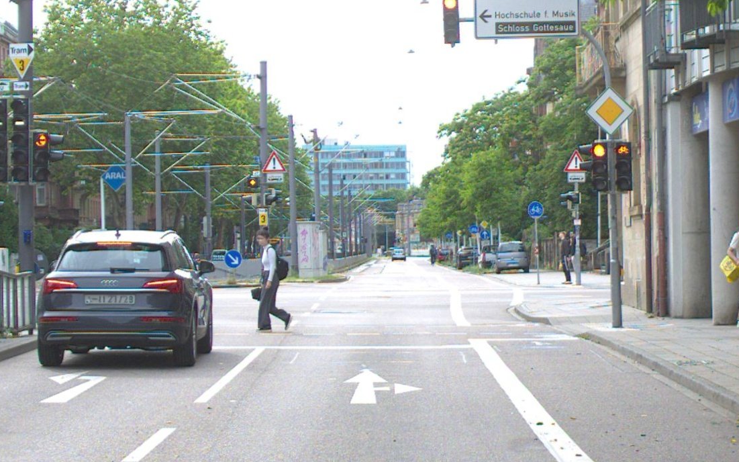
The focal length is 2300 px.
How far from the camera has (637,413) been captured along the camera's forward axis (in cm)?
2012

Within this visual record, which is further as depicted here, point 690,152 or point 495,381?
point 690,152

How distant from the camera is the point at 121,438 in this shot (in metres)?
17.7

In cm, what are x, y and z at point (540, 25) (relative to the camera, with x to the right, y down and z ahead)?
(281, -336, 3786)

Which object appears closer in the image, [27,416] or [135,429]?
[135,429]

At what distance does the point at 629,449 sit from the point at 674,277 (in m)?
24.6

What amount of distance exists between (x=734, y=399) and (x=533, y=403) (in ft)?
6.50

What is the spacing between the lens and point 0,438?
17.7m

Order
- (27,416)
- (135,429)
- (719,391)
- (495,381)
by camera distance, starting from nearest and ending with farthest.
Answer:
(135,429)
(27,416)
(719,391)
(495,381)

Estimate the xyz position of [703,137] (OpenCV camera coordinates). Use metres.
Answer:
(5.84, -1.63, 40.08)

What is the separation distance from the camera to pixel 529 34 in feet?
124

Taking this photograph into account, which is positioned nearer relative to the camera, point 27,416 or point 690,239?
point 27,416

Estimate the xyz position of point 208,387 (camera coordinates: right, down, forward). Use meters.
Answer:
(-1.64, 1.58, 23.34)

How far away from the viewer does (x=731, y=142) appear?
3637cm

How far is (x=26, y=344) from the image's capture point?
95.9 ft

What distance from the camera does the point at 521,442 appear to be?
57.2 ft

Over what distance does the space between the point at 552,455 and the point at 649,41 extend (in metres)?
29.2

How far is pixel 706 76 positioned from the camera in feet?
125

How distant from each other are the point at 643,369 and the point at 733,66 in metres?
10.8

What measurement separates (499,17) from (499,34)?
28 cm

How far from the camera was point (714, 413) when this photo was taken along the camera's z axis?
2006 centimetres

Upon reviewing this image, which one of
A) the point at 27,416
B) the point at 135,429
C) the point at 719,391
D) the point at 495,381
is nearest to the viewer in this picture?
the point at 135,429

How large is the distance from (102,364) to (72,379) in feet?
8.41
